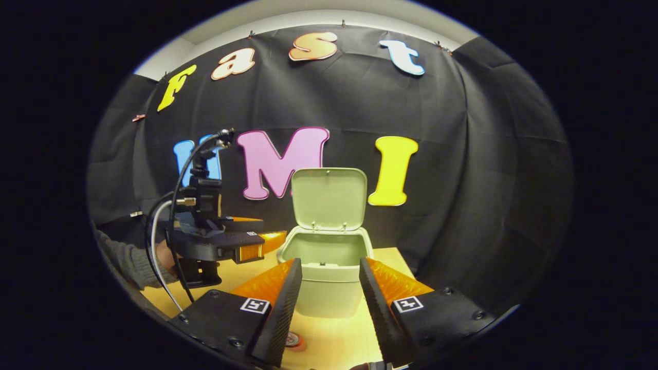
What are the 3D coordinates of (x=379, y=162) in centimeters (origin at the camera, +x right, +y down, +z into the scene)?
(18.2, -11.6, 56.4)

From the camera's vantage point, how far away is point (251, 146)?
54.5 cm

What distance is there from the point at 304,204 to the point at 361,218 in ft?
0.530

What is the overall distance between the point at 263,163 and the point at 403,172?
52.4 cm

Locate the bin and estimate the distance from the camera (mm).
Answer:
(329, 298), 271 mm

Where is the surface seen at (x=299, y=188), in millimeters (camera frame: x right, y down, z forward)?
(-77, -8, 426)

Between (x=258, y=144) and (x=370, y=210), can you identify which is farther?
(x=370, y=210)

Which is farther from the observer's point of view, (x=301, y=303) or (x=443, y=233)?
(x=443, y=233)

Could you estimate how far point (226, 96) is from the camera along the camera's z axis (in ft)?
1.559

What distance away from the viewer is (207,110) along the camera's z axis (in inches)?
18.95

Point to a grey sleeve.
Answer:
(123, 261)

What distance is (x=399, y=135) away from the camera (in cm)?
52.6

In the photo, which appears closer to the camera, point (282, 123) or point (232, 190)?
point (282, 123)

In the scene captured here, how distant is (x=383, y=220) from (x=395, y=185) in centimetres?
17.8

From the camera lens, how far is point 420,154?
1.789 feet

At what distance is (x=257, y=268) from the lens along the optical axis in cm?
56.9

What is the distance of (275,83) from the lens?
472mm

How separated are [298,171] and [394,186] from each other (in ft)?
1.237

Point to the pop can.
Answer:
(294, 340)

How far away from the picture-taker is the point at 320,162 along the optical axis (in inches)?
22.30
